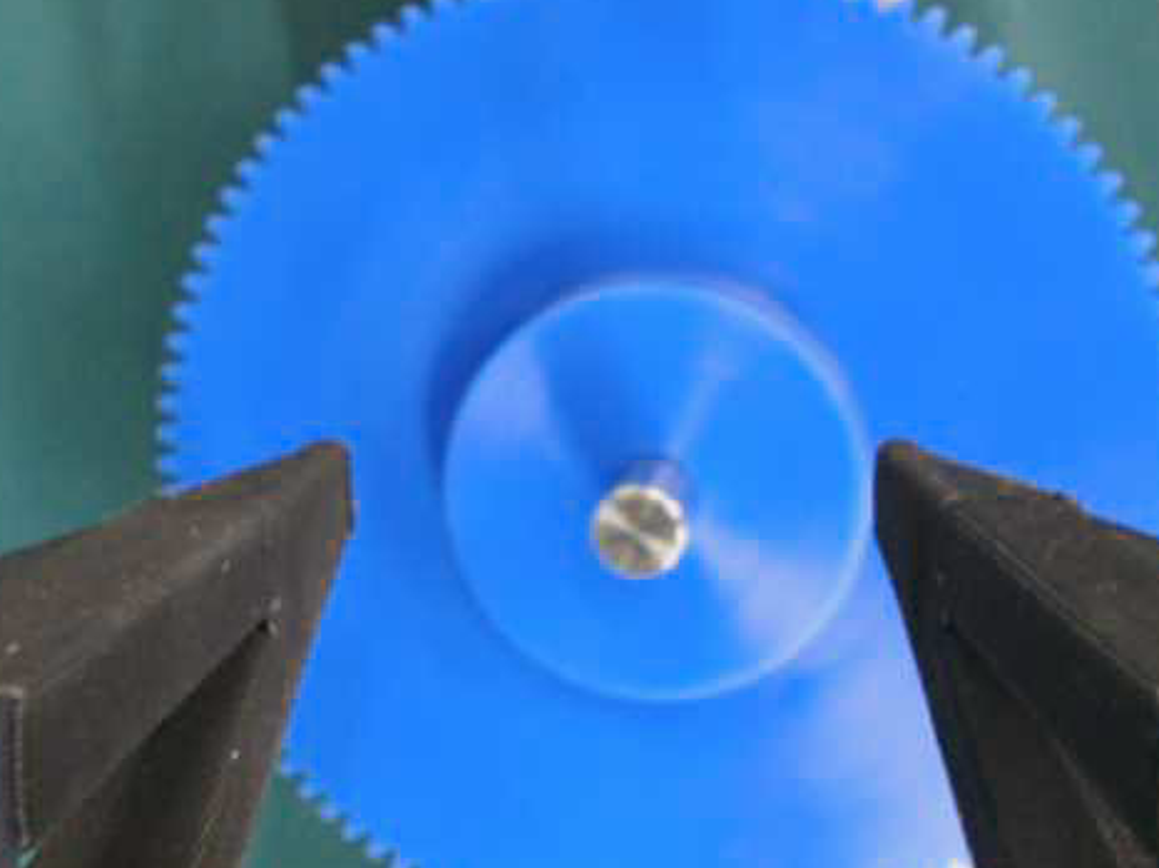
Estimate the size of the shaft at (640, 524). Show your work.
Real size ≈ 1.5 cm
Opposite edges: (640, 463), (640, 578)
Size in pixels = 578 - 463 = 115 px
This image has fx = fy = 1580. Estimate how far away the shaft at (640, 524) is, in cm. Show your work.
Distance from the camera = focal length × real size / size in pixels = 1580 × 1.5 / 115 = 20.6 cm
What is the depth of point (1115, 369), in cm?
21.1
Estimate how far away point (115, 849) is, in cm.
12.8
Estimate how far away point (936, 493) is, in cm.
14.0
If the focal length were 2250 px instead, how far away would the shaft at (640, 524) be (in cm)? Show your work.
Distance from the camera = focal length × real size / size in pixels = 2250 × 1.5 / 115 = 29.3 cm
